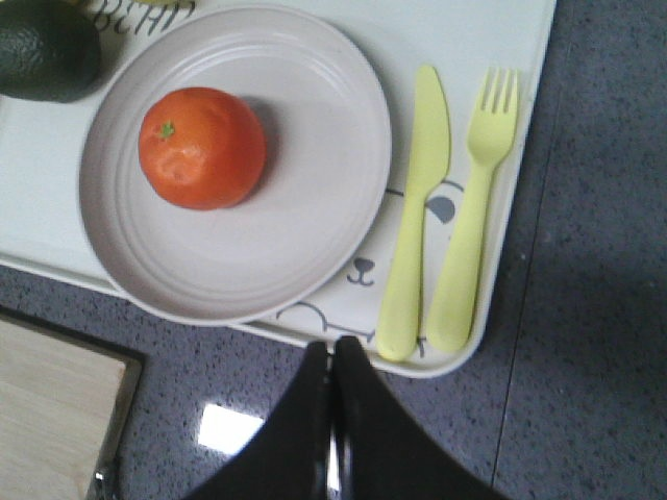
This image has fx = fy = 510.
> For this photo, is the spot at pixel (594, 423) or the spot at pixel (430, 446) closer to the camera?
The spot at pixel (430, 446) is in front.
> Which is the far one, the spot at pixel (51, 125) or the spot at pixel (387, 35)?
It's the spot at pixel (51, 125).
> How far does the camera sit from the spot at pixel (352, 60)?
Close to 0.315 meters.
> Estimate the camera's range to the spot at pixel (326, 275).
Estimated at 0.278 meters.
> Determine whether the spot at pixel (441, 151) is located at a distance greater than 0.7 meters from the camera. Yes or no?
No.
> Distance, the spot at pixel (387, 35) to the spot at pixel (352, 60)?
That's roughly 0.027 meters.
